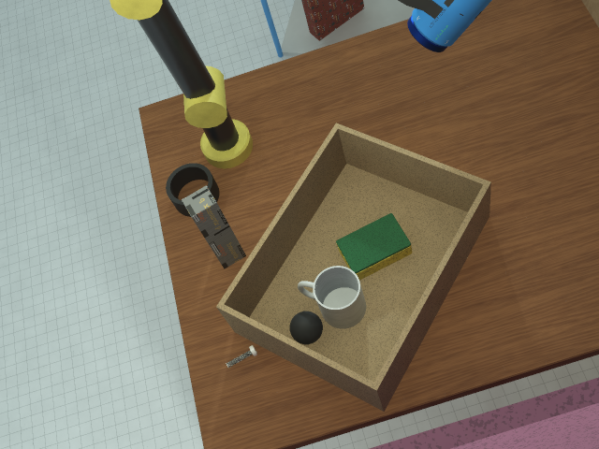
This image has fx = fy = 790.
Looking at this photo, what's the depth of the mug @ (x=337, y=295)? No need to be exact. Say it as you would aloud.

one hundred thirty-nine centimetres

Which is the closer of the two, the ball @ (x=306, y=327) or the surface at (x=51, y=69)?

the ball @ (x=306, y=327)

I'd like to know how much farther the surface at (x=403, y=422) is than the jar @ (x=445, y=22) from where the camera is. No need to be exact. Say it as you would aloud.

seventy-four centimetres

